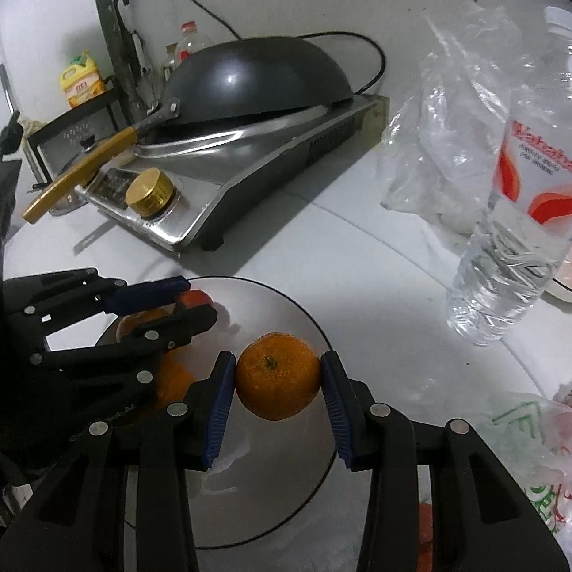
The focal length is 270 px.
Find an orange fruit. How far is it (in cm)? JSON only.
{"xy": [277, 375], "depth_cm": 10.4}
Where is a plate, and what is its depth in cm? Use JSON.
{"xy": [267, 471], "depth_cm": 12.6}
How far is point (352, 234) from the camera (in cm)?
25.3
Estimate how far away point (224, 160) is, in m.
0.22
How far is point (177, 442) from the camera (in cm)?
6.7
